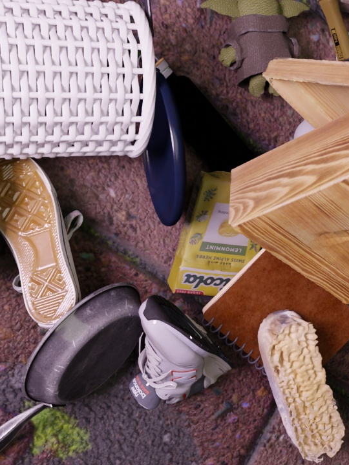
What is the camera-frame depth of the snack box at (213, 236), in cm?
84.8
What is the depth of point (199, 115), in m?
0.822
